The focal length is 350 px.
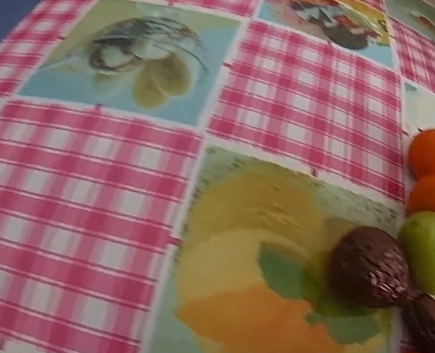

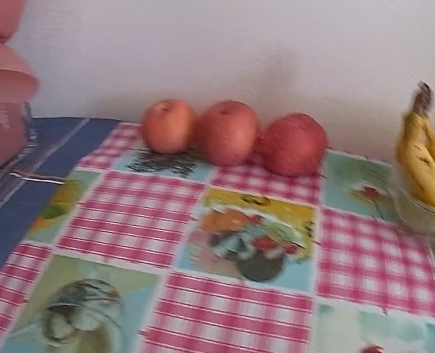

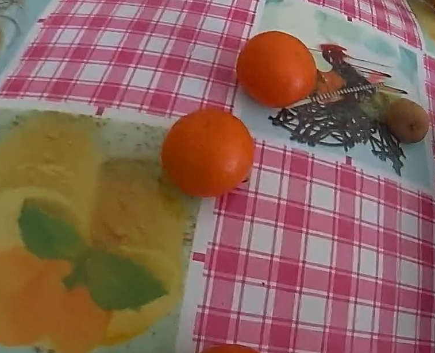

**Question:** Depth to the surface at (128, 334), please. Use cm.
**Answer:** 12.1

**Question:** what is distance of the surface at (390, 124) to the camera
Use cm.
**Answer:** 18.6

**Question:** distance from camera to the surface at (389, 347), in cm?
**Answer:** 13.5

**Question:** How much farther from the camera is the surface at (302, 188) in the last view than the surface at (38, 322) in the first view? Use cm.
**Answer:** 3.4

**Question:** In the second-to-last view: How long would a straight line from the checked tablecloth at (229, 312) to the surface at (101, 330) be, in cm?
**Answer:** 10.4

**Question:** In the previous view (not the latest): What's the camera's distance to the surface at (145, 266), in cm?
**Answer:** 29.7

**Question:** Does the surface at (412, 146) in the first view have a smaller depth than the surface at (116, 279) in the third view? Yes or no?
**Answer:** No

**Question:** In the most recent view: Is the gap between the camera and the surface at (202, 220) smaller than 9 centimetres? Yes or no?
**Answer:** No

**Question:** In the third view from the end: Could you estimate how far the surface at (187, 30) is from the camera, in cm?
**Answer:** 23.8

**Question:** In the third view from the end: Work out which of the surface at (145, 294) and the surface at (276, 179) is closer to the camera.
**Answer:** surface at (145, 294)

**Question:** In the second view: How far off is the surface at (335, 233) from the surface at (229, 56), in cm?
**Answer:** 26.9

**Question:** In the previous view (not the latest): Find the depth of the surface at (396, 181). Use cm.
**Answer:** 34.0

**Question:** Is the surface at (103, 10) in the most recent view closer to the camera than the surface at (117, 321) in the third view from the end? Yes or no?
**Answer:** No

